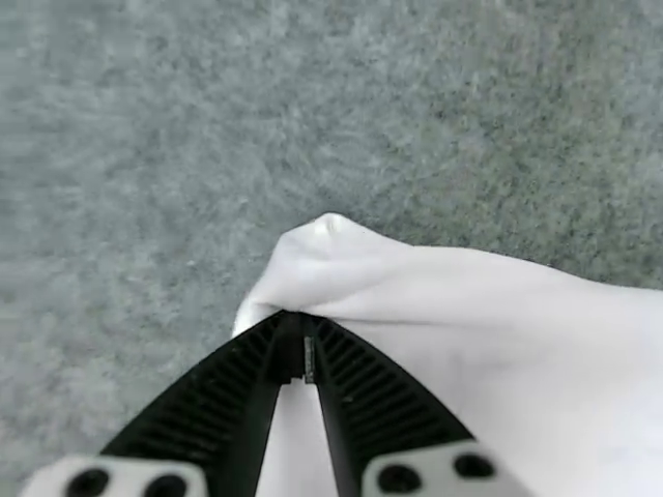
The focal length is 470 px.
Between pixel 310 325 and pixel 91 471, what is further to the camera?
pixel 310 325

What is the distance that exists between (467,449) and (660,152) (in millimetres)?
117

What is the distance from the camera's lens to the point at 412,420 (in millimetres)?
88

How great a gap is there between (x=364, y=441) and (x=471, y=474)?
0.018 meters

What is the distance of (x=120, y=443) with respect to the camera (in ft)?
0.273

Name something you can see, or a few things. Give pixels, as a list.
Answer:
- white shirt [467,320]

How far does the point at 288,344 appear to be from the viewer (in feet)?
0.400

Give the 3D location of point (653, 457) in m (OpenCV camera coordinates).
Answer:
(0.111, 0.071, 0.156)

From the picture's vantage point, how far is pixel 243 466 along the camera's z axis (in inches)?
3.54

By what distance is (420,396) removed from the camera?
9.4cm

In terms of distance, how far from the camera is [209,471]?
7.8cm

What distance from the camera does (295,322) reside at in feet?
0.419

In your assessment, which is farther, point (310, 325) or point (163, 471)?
point (310, 325)

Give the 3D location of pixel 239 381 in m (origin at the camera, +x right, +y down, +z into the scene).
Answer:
(-0.017, 0.029, 0.101)

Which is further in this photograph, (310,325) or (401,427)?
(310,325)

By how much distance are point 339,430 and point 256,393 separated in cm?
2.0

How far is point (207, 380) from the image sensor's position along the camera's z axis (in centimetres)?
10.0
